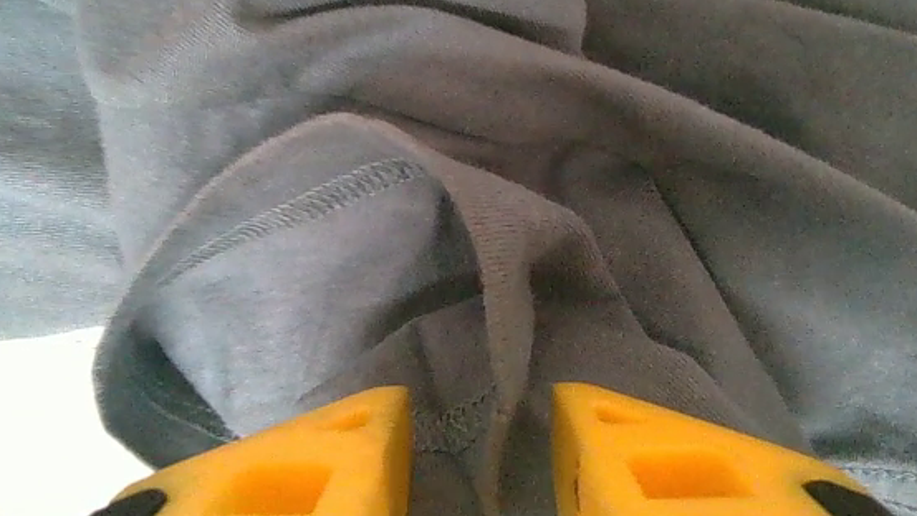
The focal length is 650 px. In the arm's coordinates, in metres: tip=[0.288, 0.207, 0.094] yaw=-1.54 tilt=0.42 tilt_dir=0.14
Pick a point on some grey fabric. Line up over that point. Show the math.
Grey fabric: at (489, 86)
Where the gripper would land: (481, 414)
Error right in the image ≈ 0.002 m
Error up in the image ≈ 0.051 m
Image right, in the arm's axes = (cos(yaw), sin(yaw)) = (cos(-1.54), sin(-1.54)) = (0.031, -1.000)
Image up, in the arm's axes = (-sin(yaw), cos(yaw)) = (1.000, 0.031)
Move = error right · image right + error up · image up = 0.002 · (0.031, -1.000) + 0.051 · (1.000, 0.031) = (0.051, 0.000) m
New position = tip + move = (0.288, 0.207) + (0.051, 0.000) = (0.339, 0.207) m
Length of the move = √(0.051² + 0.000²) = 0.051 m
Lined up before moving (within 0.02 m)? 0.051 ≥ 0.02, so no
